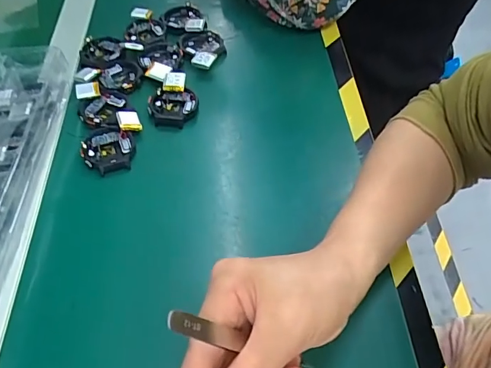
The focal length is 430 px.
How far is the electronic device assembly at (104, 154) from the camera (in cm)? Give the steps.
Edge pixels: (80, 151), (136, 151)
Actual size ≈ 5.2 cm
Size in the image = 136 − 80 = 56 px
Distance = focal length × actual size / size in the image = 430 × 5.2 / 56 = 39.9 cm
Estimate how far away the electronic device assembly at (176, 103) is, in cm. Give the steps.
Edge pixels: (174, 71), (174, 126)
Actual size ≈ 5.6 cm
Size in the image = 126 − 71 = 55 px
Distance = focal length × actual size / size in the image = 430 × 5.6 / 55 = 43.8 cm
